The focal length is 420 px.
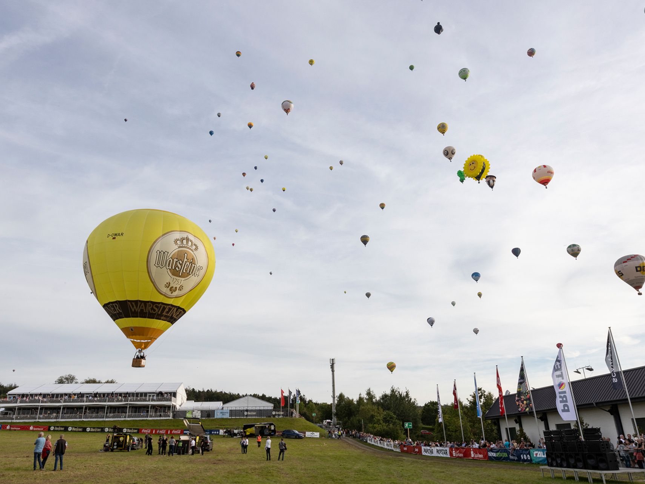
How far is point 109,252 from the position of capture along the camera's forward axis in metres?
24.9

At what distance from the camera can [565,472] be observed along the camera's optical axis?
796 inches

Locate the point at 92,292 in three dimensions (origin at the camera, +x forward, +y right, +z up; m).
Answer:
(27.19, -14.96, -3.27)

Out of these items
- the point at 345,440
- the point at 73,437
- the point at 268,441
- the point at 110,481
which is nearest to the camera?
the point at 110,481

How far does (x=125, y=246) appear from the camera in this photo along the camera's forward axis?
24818mm

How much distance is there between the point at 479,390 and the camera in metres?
74.6

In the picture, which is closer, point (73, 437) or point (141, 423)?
point (73, 437)

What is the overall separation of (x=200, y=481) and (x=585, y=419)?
2878cm

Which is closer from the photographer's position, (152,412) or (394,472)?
(394,472)

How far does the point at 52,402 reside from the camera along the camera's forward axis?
76.5m

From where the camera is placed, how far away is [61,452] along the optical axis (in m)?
20.0

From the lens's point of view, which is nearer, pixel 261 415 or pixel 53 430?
pixel 53 430

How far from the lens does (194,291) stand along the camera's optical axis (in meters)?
27.3

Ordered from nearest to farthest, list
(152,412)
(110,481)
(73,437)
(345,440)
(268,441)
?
(110,481) → (268,441) → (73,437) → (345,440) → (152,412)

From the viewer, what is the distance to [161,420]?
70.2 meters

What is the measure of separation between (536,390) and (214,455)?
29998mm

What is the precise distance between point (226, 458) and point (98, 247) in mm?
16648

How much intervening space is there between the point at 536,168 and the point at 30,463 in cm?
3874

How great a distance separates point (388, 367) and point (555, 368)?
1611 inches

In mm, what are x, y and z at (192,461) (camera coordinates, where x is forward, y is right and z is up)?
(26103, -8120, -13712)

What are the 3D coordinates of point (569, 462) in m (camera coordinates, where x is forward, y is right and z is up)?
(18.57, 11.04, -9.86)

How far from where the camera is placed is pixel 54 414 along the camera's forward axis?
75.2 metres

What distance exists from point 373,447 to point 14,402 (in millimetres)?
66844
